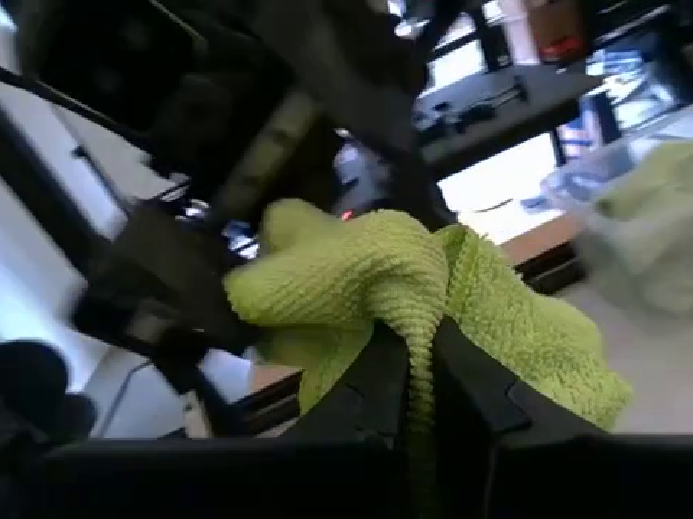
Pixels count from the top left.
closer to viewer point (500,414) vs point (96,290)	Point (500,414)
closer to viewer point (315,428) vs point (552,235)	Point (315,428)
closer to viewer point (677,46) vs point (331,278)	Point (331,278)
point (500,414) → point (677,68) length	3380 mm
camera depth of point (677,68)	2607 mm
